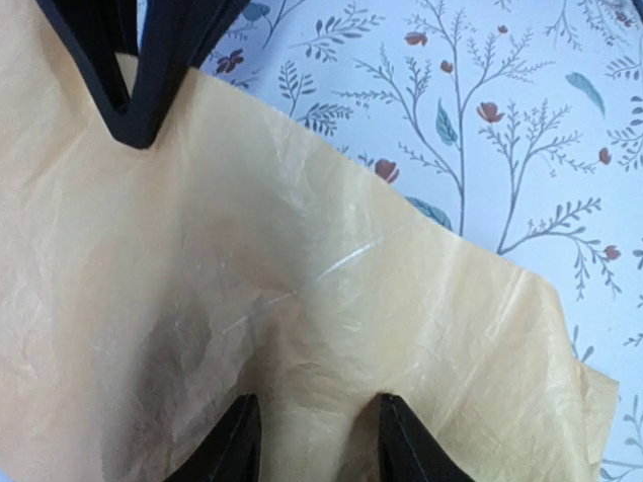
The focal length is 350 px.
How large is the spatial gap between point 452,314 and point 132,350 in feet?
0.39

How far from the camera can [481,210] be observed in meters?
0.12

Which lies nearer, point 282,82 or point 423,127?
point 423,127

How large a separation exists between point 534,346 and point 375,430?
0.06 m

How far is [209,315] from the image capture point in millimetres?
117

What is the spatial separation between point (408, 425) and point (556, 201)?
3.98 inches

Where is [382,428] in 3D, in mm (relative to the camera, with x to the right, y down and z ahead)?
(18, 56, 91)

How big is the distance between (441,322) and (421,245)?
0.086ft

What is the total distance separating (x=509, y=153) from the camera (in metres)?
0.12

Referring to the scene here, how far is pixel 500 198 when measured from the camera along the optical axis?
0.12 m

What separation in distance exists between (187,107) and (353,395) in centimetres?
10.7

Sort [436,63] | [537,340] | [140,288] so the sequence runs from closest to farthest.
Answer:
[537,340], [140,288], [436,63]

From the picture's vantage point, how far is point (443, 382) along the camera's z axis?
10.1 centimetres

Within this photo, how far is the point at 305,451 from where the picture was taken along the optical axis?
0.318ft

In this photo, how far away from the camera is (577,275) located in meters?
0.10

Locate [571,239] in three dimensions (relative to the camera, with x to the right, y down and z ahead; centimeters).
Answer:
(9.5, 0.0, 10.8)

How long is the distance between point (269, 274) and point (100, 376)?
0.09m

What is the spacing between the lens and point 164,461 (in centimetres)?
10.3

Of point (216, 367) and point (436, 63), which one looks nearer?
point (216, 367)

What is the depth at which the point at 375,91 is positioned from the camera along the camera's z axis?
146 millimetres

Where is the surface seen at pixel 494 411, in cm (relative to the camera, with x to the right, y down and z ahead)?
(5.7, 5.6, 9.4)

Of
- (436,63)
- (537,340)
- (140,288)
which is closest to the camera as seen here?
(537,340)

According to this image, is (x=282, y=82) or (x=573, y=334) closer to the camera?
(x=573, y=334)
